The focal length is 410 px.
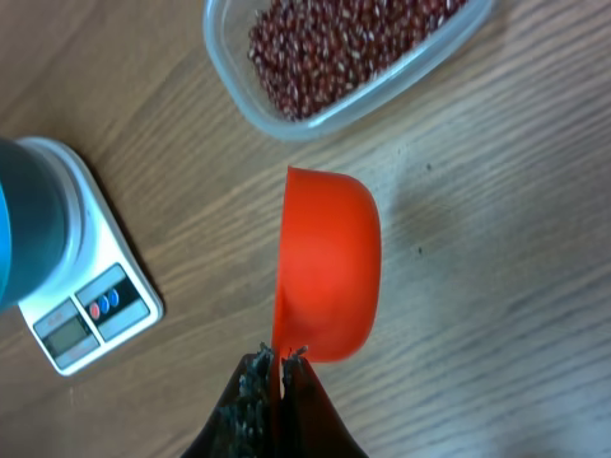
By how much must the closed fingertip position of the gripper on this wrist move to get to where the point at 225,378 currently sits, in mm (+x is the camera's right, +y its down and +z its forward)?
(-65, 97, 264)

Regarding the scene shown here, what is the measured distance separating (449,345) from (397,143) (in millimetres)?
146

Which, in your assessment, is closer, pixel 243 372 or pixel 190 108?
pixel 243 372

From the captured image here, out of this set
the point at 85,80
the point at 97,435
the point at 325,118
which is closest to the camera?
the point at 325,118

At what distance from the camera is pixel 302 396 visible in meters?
0.072

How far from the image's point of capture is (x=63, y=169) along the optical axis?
35.3 cm

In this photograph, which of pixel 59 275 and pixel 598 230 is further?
pixel 59 275

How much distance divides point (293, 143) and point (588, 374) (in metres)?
0.250

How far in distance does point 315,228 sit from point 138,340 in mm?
330

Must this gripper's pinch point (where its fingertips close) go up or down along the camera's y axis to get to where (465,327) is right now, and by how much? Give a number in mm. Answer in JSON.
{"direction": "down", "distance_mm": 33}

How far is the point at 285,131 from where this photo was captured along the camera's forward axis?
24.1 centimetres

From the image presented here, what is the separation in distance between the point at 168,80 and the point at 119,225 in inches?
5.56

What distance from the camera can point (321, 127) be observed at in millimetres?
237

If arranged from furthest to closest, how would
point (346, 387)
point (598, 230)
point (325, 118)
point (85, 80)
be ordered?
point (85, 80) > point (346, 387) > point (598, 230) > point (325, 118)

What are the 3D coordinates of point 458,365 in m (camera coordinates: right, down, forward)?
(0.106, 0.095, 0.293)

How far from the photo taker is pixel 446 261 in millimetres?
289

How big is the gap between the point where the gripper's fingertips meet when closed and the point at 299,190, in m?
0.058

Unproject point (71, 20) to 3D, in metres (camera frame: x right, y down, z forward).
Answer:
(-0.222, -0.198, 0.378)

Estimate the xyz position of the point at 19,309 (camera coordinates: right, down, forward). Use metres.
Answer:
(-0.318, 0.090, 0.440)

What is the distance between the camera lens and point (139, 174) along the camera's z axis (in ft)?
1.207

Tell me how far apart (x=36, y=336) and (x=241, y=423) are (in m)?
0.441

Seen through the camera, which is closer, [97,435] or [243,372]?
[243,372]

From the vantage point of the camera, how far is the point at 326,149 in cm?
30.9

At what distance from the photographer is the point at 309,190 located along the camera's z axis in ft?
0.427

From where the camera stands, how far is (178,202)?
357mm

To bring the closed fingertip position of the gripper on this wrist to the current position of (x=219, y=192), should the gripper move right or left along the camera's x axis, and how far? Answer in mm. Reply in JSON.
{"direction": "left", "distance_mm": 67}

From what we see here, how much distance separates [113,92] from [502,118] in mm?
322
